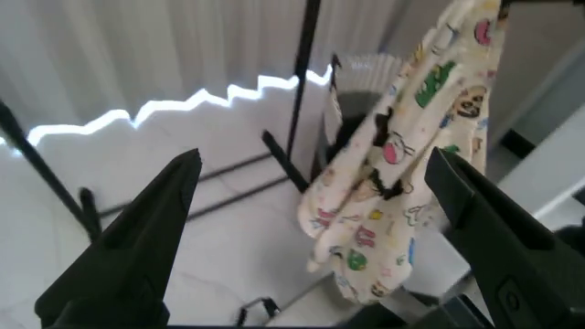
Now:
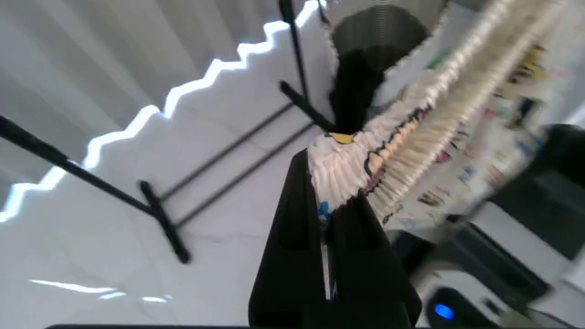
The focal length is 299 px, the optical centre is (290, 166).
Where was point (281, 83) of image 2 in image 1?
[265, 132]
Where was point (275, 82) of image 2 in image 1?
[258, 130]
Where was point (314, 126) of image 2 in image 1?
[288, 181]
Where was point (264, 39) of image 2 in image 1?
[255, 88]
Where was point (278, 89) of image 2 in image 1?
[259, 136]
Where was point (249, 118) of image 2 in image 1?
[224, 155]
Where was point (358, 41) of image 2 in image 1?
[346, 115]
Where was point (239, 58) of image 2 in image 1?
[226, 97]
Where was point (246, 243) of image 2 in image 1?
[188, 285]
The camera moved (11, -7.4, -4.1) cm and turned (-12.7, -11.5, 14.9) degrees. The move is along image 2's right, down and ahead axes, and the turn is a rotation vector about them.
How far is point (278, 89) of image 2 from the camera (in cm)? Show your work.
Same point in image 1: (259, 136)
Lens distortion: small
Without the rotation = (259, 136) rotated by (12.7, 11.5, -14.9) degrees = (303, 69)
Disparity in x = 303 − 278 = 25 px
Pixels from centre = 303 − 290 = 13 px
Depth = (focal length × move right − pixels from centre × move ahead) ÷ disparity = (299 × 11 − 13 × (-4.1)) ÷ 25 = (3289 − (-53.3)) ÷ 25 = 3342.3 ÷ 25 = 133.7 cm
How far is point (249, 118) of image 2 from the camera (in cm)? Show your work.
Same point in image 1: (224, 155)
Lens distortion: small
Without the rotation = (224, 155) rotated by (12.7, 11.5, -14.9) degrees = (274, 99)
Disparity in x = 274 − 249 = 25 px
Pixels from centre = 274 − 290 = -16 px
Depth = (focal length × move right − pixels from centre × move ahead) ÷ disparity = (299 × 11 − (-16) × (-4.1)) ÷ 25 = (3289 − 65.6) ÷ 25 = 3223.4 ÷ 25 = 128.9 cm
